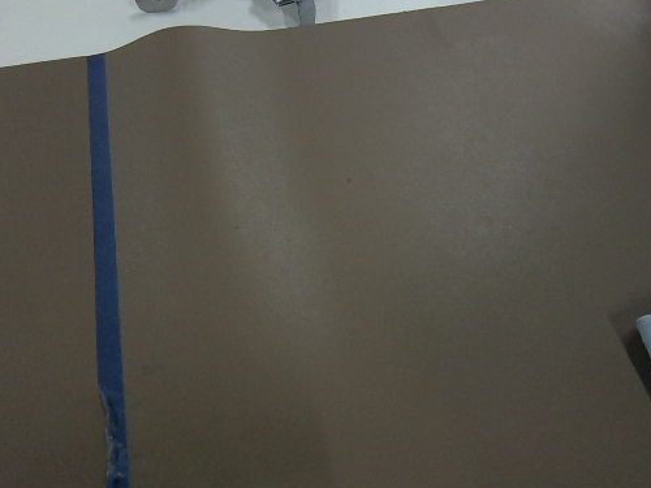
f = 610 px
What's the range from the camera to the point at (306, 219)? In centimeters, please. Answer in JSON.
Answer:
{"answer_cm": 29.5}
Camera-to-point at (179, 359) range? In centimeters, please. Answer in JSON.
Answer:
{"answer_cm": 26.1}
Estimate the true distance between the point at (179, 359) and the point at (387, 228). In centimeters, please. Answer in JSON.
Answer:
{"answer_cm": 11.2}
How far from the point at (63, 257) is the point at (137, 217)? In centimeters, please. Answer in JSON.
Answer:
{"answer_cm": 3.7}
How much distance separates the camera from the point at (387, 228)? In centimeters, please. Answer in JSON.
Answer:
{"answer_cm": 29.3}
The point at (26, 365) is how far from the point at (367, 307)? In centimeters, please. Answer in JSON.
Answer:
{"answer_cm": 14.5}
Could you estimate how far the point at (26, 365) is from the camera? In centimeters, please. Answer in JSON.
Answer:
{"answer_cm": 26.0}
